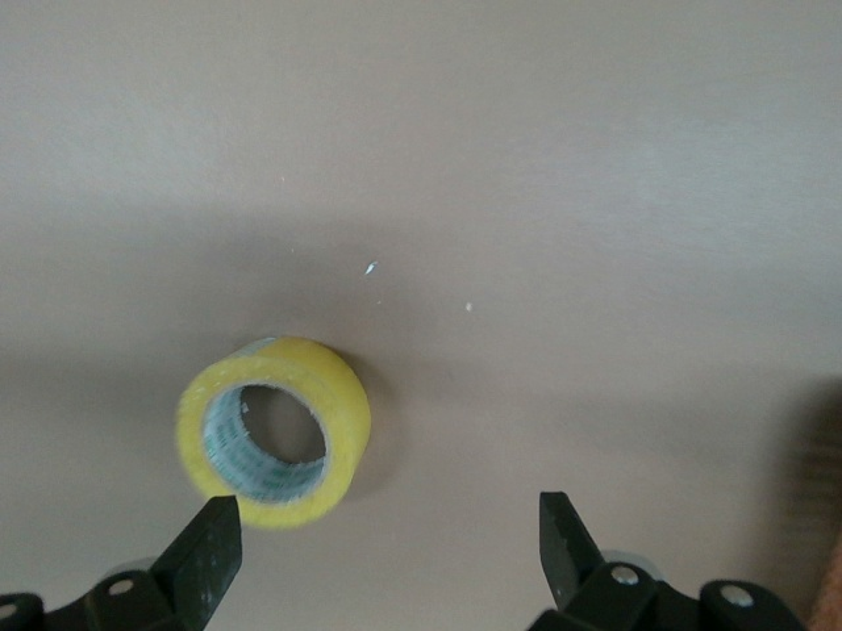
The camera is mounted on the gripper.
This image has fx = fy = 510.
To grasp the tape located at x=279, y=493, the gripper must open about 0.114 m.
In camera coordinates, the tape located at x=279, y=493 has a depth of 0.310 m.
